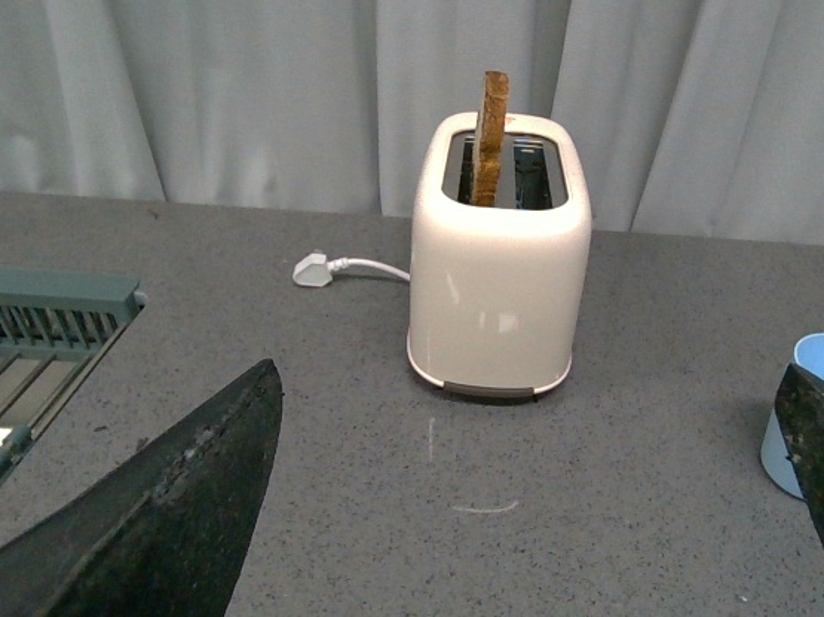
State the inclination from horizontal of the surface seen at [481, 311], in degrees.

Around 89 degrees

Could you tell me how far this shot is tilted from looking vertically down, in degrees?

Around 53 degrees

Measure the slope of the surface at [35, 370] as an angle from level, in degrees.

Around 13 degrees

